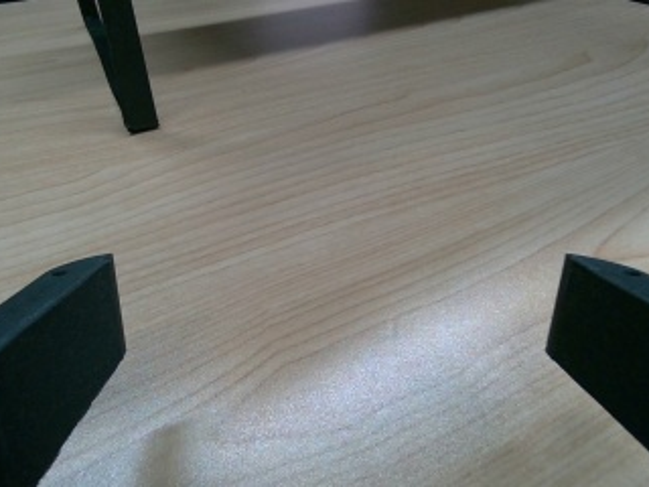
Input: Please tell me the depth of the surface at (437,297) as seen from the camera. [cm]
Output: 22.5 centimeters
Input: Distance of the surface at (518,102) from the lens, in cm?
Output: 39.4 centimeters
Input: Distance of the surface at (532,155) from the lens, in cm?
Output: 32.8 centimeters
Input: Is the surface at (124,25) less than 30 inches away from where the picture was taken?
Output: yes
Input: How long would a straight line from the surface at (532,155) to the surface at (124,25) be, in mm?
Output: 300 millimeters
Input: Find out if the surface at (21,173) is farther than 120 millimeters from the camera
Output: yes
